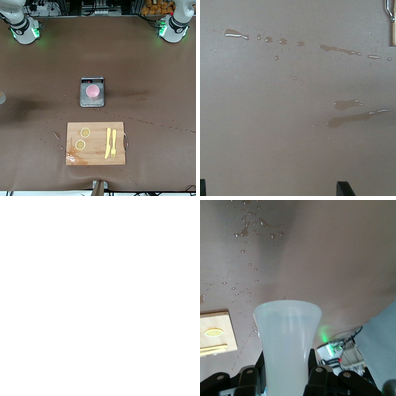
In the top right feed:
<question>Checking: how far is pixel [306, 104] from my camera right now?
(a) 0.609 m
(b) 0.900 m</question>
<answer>(a)</answer>
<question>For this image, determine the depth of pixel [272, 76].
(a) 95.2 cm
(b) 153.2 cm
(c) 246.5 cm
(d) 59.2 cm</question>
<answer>(d)</answer>
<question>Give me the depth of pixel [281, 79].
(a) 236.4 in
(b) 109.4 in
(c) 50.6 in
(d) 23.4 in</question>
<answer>(d)</answer>
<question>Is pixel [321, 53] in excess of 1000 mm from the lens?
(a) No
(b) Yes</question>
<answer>(a)</answer>
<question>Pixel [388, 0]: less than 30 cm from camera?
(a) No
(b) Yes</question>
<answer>(a)</answer>
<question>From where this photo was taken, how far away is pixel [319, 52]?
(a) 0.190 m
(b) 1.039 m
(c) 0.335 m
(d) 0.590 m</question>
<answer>(d)</answer>
